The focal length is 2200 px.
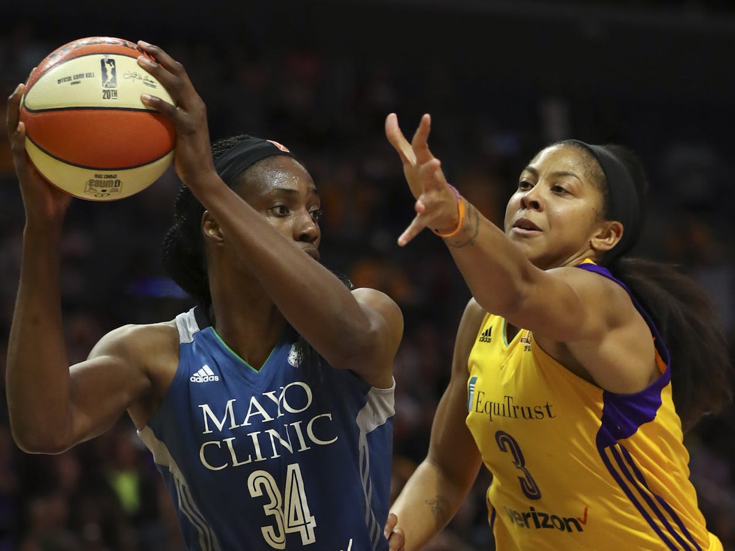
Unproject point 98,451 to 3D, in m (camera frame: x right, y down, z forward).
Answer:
(-1.89, 1.24, 15.45)

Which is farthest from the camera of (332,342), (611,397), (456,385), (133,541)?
(133,541)

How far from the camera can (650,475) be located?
682 centimetres

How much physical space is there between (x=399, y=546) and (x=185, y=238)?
1243 mm

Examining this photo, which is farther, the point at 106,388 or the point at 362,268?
the point at 362,268

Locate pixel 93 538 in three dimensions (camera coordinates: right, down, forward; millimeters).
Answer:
(-1770, 1703, 14210)

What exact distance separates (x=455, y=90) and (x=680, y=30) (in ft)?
11.5

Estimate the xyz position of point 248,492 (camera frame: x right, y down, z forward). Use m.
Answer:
(-0.34, 0.62, 6.23)

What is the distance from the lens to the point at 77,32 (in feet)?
94.9

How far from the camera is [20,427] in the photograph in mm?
5816

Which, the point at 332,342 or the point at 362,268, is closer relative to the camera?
the point at 332,342

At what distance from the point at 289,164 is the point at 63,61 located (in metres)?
0.88

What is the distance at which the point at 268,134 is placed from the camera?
23.9m

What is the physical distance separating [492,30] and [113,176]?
27170 millimetres

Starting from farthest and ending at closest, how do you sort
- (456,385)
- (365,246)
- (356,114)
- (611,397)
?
(356,114), (365,246), (456,385), (611,397)

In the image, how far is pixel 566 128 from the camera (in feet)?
99.5

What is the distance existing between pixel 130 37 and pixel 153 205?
8439mm

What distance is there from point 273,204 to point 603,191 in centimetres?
135

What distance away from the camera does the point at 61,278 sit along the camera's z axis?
18.6 metres

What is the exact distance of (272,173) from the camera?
6.33 meters

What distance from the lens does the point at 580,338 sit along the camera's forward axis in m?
6.18

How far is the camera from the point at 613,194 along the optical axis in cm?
713

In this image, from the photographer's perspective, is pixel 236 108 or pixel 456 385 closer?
pixel 456 385
